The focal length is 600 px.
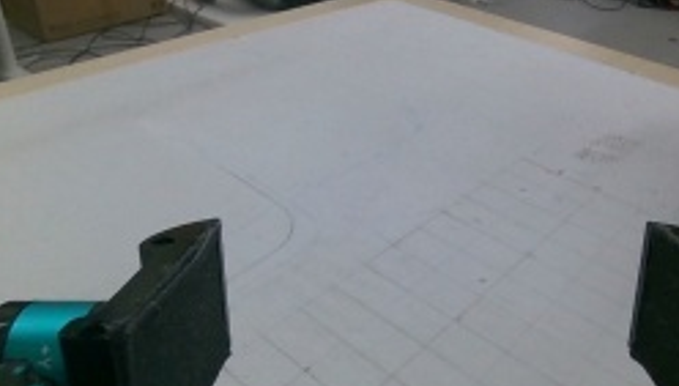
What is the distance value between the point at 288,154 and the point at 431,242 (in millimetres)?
105

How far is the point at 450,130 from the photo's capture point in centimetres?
37.3

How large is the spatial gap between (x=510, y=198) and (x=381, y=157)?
0.08 metres

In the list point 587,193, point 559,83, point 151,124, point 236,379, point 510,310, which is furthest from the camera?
point 559,83

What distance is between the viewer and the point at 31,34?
2.28 metres

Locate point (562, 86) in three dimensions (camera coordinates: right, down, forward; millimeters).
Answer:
(168, -80, 443)

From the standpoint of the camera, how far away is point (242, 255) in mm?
264

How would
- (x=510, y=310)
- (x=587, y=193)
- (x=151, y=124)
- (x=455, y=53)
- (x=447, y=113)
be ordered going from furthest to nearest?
(x=455, y=53) > (x=447, y=113) > (x=151, y=124) > (x=587, y=193) > (x=510, y=310)

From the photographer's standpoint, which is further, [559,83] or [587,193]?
[559,83]

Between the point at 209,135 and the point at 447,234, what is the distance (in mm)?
155

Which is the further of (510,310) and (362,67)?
(362,67)

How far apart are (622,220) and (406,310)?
5.38 inches

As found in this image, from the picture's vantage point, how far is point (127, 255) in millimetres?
261

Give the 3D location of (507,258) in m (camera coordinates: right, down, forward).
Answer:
(0.078, 0.030, 0.268)

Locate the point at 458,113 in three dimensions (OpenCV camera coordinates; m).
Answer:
(0.079, -0.052, 0.393)

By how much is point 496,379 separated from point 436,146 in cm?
17.5

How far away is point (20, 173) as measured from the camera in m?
0.31

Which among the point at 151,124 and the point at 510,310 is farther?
the point at 151,124

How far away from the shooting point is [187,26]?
2.43 metres

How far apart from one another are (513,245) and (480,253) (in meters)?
0.02

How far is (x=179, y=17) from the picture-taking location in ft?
8.21

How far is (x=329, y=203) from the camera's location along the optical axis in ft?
0.98

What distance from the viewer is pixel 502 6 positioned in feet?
9.54
